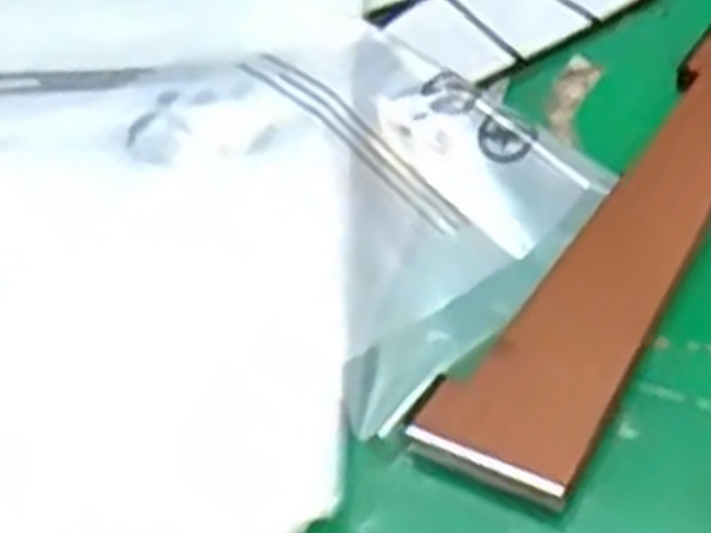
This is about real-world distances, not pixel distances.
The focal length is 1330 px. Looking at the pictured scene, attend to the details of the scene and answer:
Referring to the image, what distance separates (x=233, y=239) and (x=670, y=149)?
232mm

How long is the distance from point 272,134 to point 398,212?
0.084 m

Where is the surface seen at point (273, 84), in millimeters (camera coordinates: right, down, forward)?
(-44, -100, 745)

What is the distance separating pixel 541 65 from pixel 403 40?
8.2 centimetres

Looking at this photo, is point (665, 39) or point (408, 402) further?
point (665, 39)

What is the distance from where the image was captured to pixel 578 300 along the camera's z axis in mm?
633

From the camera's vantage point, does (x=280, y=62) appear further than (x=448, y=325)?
Yes

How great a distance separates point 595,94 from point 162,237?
0.844 feet

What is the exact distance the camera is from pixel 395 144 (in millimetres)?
720

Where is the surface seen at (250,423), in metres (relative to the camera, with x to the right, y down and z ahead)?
(-0.046, 0.071, 0.603)

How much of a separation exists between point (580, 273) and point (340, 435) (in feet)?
0.476

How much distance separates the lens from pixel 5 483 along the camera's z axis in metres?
0.601

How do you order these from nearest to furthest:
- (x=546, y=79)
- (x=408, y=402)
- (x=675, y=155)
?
(x=408, y=402) → (x=675, y=155) → (x=546, y=79)

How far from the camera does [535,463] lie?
56.2 cm

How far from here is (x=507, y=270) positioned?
2.186ft

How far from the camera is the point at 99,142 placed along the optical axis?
2.404 ft

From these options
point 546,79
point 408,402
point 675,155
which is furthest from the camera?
point 546,79

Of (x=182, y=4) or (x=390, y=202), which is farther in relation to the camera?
(x=182, y=4)

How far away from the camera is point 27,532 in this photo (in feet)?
1.924

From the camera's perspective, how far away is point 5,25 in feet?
2.685

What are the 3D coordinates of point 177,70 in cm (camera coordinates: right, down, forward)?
(-9.8, -10.9, 76.5)

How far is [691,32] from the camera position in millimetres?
768

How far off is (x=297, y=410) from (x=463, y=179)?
170mm
